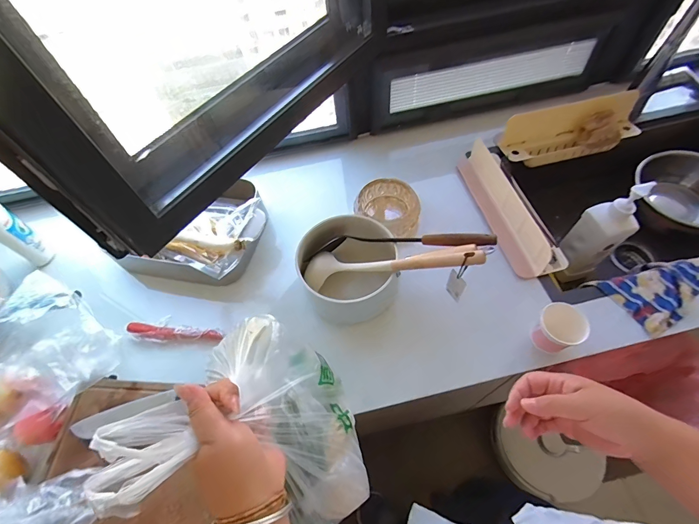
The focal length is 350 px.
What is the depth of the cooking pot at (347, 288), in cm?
68.5
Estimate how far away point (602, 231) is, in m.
0.717
